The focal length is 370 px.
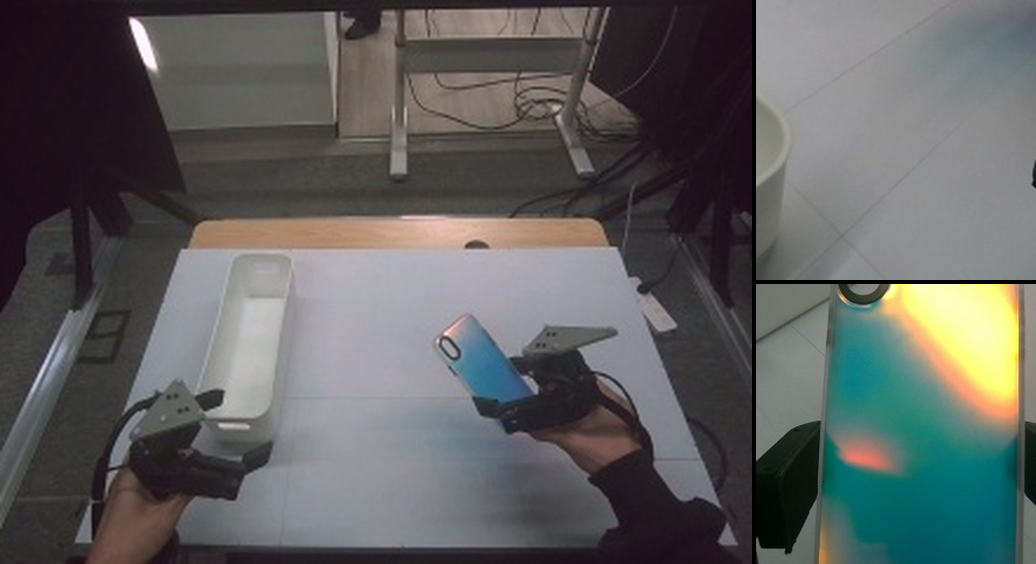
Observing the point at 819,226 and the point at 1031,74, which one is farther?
the point at 1031,74

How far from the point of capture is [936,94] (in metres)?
0.302

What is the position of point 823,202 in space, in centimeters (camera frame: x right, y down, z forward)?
(-4.5, 3.9, 22.7)

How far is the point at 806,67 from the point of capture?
288 millimetres

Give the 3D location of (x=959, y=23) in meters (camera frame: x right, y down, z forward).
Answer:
(0.058, -0.110, 0.363)

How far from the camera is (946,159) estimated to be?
26.8 cm

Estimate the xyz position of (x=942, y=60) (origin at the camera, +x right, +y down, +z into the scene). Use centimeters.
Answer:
(3.8, -6.8, 32.7)

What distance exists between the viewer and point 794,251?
205 mm

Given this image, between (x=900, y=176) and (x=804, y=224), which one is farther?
(x=900, y=176)

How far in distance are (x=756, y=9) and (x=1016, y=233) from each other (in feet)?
0.896

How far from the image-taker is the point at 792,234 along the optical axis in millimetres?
210

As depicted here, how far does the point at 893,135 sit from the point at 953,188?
54 millimetres

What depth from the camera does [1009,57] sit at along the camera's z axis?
34.9 cm

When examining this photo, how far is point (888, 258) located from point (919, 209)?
3.9 centimetres

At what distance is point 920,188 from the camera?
25.0 centimetres

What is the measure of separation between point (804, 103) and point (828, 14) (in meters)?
0.108

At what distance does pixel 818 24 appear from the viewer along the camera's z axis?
32.1cm

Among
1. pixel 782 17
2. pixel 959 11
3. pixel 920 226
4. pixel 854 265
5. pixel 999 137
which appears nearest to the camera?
pixel 854 265

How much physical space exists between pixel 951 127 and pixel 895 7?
0.468 ft

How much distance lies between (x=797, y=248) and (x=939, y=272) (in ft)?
0.270

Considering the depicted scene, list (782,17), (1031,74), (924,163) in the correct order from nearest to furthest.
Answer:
(924,163), (782,17), (1031,74)

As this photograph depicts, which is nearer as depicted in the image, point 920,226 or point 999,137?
point 920,226

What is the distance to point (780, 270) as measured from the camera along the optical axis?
0.197 meters
